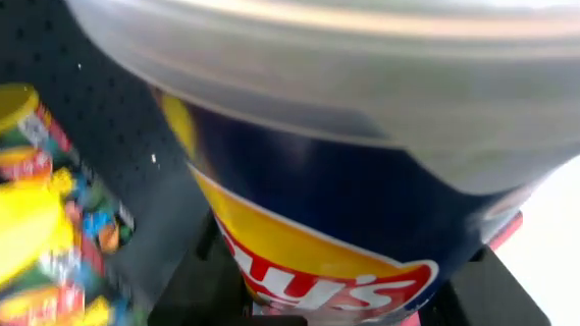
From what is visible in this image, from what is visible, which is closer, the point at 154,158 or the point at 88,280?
the point at 88,280

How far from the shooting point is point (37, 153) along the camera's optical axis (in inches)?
12.57

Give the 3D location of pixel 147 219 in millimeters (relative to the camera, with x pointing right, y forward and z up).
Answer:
(-192, 452, -77)

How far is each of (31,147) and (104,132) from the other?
0.13m

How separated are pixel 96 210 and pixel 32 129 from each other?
0.352ft

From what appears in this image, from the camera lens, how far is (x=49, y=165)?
32.9cm

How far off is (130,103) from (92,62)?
0.06 m

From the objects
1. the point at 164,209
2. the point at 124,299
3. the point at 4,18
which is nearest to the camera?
the point at 124,299

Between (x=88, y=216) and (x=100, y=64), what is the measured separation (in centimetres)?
18.0

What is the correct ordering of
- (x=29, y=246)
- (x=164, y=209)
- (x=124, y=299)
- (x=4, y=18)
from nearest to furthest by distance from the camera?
(x=29, y=246)
(x=124, y=299)
(x=4, y=18)
(x=164, y=209)

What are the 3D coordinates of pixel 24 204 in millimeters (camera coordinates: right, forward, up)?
(-157, 201, -25)

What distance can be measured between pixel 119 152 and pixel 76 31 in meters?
0.16

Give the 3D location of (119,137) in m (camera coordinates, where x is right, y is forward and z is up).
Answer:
(-0.230, 0.457, 0.035)

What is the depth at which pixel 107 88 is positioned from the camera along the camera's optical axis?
0.42m

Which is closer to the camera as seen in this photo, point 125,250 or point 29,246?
point 29,246

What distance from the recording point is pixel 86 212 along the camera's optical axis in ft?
1.21

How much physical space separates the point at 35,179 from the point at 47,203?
6.21 inches

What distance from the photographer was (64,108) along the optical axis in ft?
1.34

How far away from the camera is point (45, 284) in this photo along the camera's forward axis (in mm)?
194

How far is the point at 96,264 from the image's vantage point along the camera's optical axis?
0.22m

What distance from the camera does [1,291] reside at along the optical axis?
181 mm

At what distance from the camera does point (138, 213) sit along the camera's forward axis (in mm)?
463

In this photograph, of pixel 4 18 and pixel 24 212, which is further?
pixel 4 18
